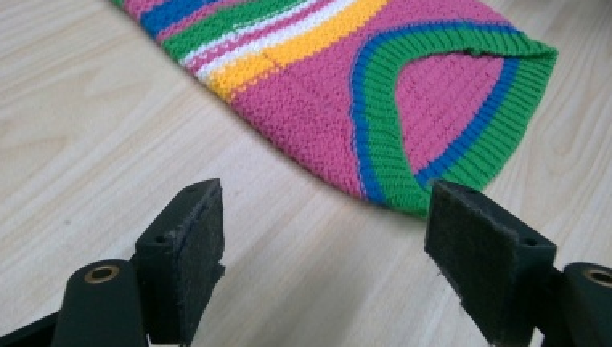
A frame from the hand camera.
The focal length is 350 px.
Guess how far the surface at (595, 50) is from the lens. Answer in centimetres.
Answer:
approx. 22.1 cm
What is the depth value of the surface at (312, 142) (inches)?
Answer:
approx. 5.7 in
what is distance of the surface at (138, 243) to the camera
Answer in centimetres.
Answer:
approx. 6.5 cm
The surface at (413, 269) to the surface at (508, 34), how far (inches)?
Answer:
approx. 6.1 in
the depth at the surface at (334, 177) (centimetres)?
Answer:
approx. 14.1 cm
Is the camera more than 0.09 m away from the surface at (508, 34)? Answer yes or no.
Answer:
yes
